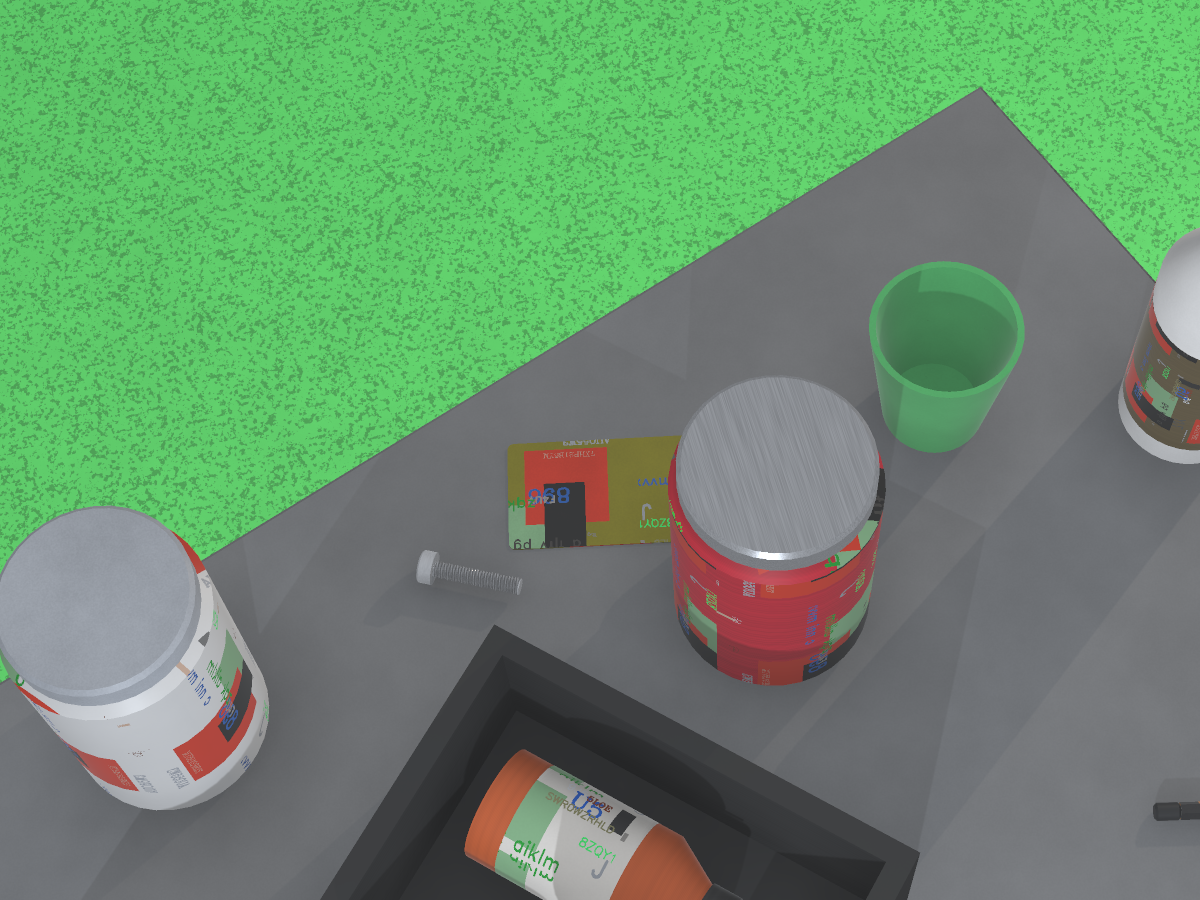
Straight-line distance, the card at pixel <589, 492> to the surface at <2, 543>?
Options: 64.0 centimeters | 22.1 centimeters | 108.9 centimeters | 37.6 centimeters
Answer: 108.9 centimeters
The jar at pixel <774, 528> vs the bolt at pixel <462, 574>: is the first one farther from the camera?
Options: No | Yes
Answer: No
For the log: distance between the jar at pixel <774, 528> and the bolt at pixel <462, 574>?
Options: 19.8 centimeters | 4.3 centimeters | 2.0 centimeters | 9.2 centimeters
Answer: 19.8 centimeters
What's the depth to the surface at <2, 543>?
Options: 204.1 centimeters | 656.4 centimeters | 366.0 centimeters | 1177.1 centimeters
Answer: 204.1 centimeters
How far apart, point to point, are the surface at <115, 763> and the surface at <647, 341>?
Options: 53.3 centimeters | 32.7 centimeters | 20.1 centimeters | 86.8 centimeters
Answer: 32.7 centimeters
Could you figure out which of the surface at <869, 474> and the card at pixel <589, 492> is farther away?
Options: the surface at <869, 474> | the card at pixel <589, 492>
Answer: the card at pixel <589, 492>
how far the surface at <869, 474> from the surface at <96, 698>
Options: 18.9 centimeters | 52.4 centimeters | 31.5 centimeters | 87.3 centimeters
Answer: 31.5 centimeters
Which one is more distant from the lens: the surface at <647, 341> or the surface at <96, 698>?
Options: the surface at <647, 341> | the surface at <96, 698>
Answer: the surface at <647, 341>
